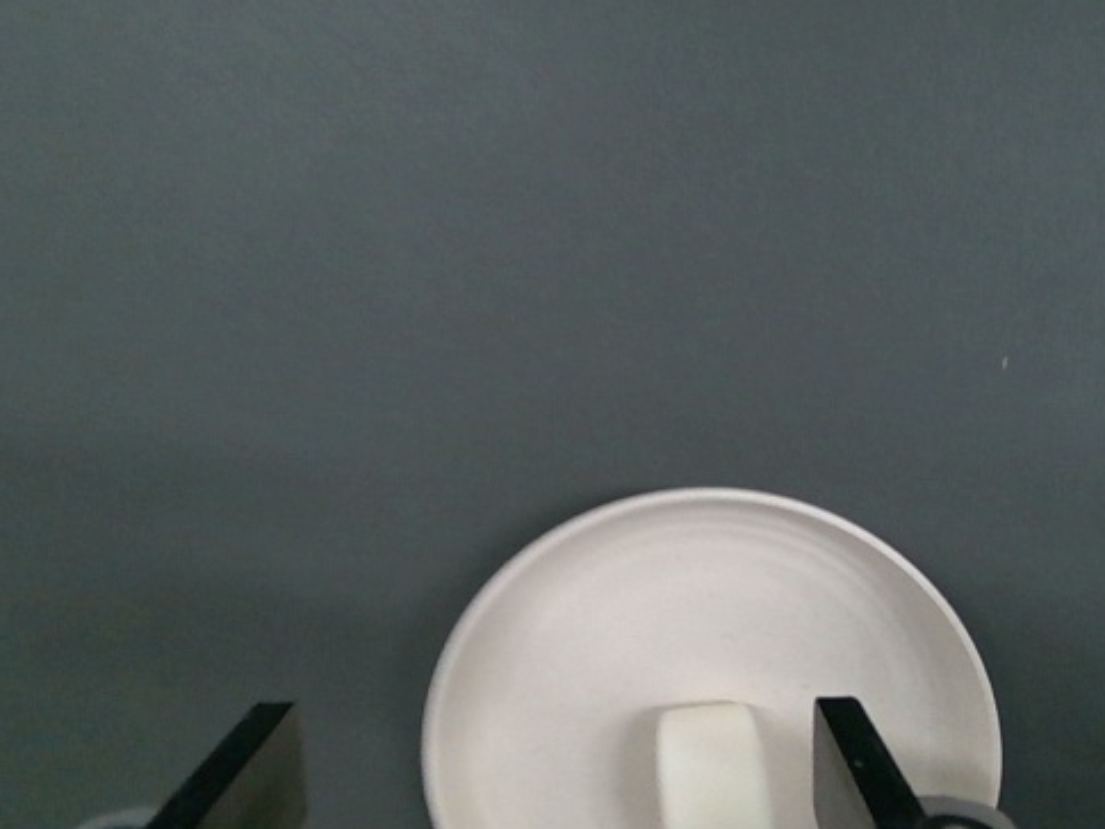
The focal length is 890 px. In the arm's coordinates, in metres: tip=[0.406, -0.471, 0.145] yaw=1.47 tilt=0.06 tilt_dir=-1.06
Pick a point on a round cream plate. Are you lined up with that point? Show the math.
Round cream plate: at (566, 597)
Spot straight below the gripper: (610, 552)
Error right in the picture: about -0.015 m
Error up in the picture: about -0.017 m
Picture right, in the arm's axes = (cos(yaw), sin(yaw)) = (cos(1.47), sin(1.47)) = (0.101, 0.995)
Picture up, in the arm's axes = (-sin(yaw), cos(yaw)) = (-0.995, 0.101)
Move = error right * picture right + error up * picture up = -0.015 * (0.101, 0.995) + (-0.017) * (-0.995, 0.101) = (0.015, -0.017) m
New position = tip + move = (0.406, -0.471) + (0.015, -0.017) = (0.421, -0.488) m
Length of the move = sqrt(0.015^2 + (-0.017)^2) = 0.023 m
Lined up (within 0.02 m)? 0.023 >= 0.02, so no
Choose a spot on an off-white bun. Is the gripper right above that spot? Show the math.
Off-white bun: at (711, 793)
Spot straight below the gripper: (610, 552)
Error right in the picture: about 0.035 m
Error up in the picture: about -0.085 m
Picture right, in the arm's axes = (cos(yaw), sin(yaw)) = (cos(1.47), sin(1.47)) = (0.101, 0.995)
Picture up, in the arm's axes = (-sin(yaw), cos(yaw)) = (-0.995, 0.101)
Move = error right * picture right + error up * picture up = 0.035 * (0.101, 0.995) + (-0.085) * (-0.995, 0.101) = (0.088, 0.026) m
New position = tip + move = (0.406, -0.471) + (0.088, 0.026) = (0.494, -0.445) m
Length of the move = sqrt(0.088^2 + 0.026^2) = 0.092 m
Lined up (within 0.02 m)? 0.092 >= 0.02, so no
